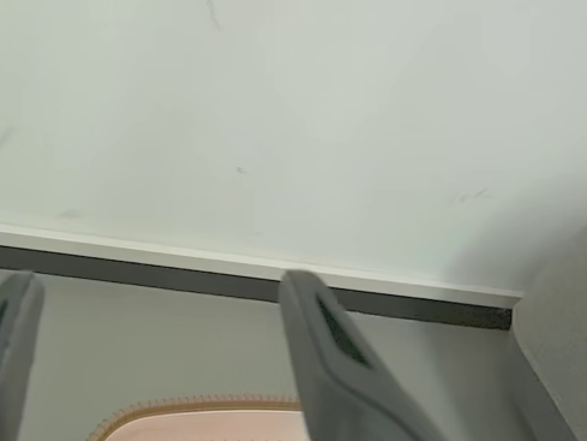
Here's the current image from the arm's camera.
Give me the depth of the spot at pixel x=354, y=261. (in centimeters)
83.6 centimeters
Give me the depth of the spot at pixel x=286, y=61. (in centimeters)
64.8 centimeters
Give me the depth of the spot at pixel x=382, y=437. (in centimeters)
7.4 centimeters
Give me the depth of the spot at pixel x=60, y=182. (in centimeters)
67.0 centimeters
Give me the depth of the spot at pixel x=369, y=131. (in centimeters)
71.9 centimeters
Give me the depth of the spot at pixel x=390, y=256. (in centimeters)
84.3 centimeters
